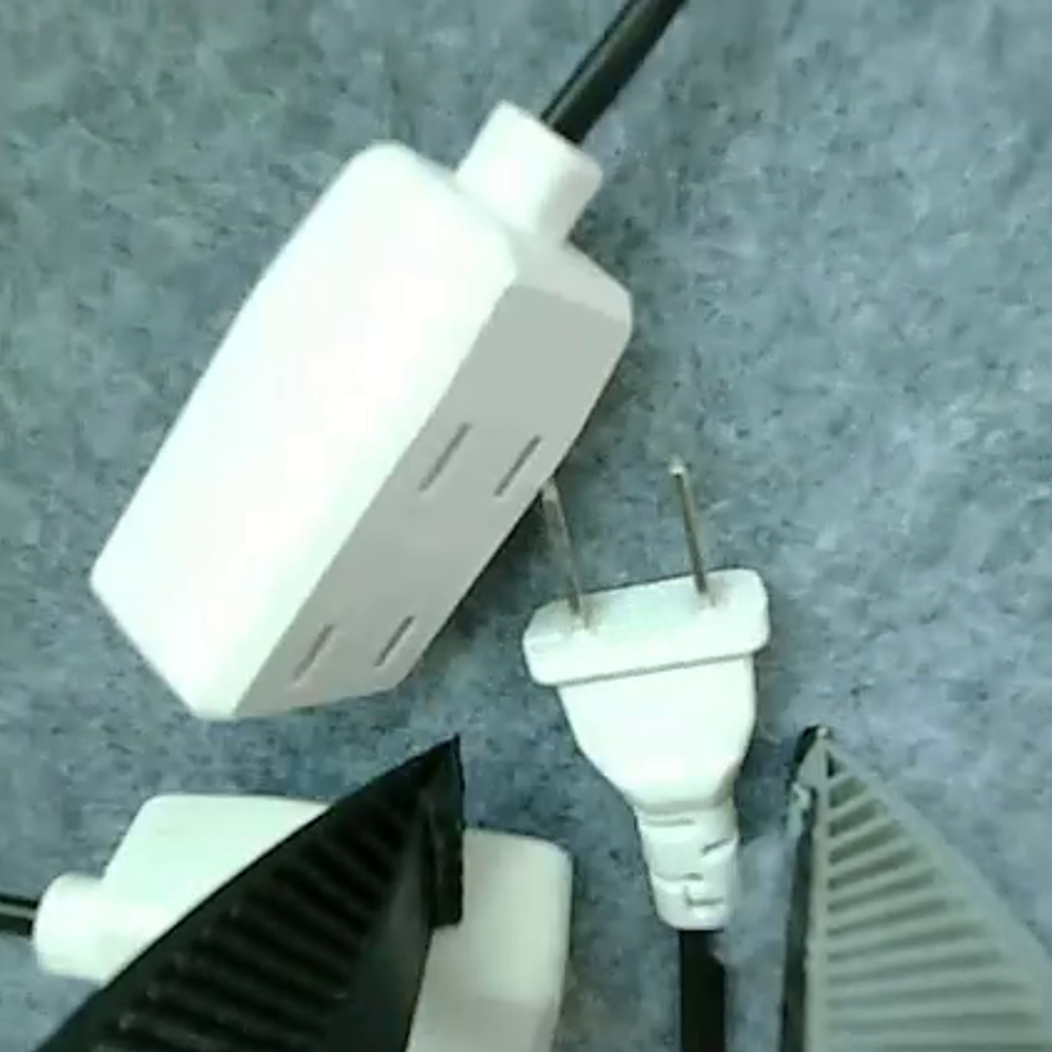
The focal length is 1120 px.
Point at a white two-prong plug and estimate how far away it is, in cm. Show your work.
Pixel: (650, 670)
Opposite edges: (534, 678), (753, 705)
Span in the image = sqrt((753 - 534)^2 + (705 - 678)^2) = 221 px
Physical span: about 2.4 cm
Distance = focal length * physical span / span in the image = 1120 * 2.4 / 221 = 12.2 cm
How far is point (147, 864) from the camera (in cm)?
12.8
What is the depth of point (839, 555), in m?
0.119
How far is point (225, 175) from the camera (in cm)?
11.8
